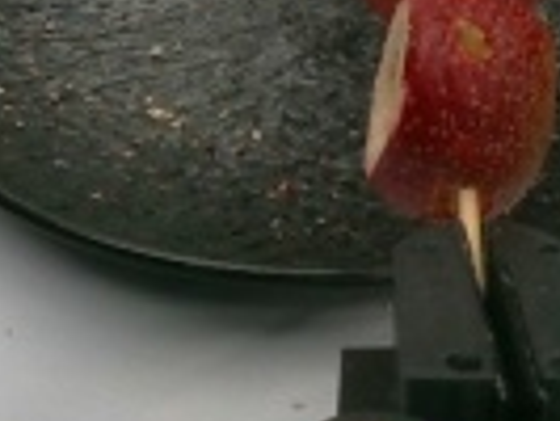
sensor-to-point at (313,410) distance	7.1 in
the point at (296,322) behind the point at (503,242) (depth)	3.8 in
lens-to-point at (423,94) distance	4.4 in
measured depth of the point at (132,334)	7.7 in
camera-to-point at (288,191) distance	8.4 in
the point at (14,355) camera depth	7.5 in
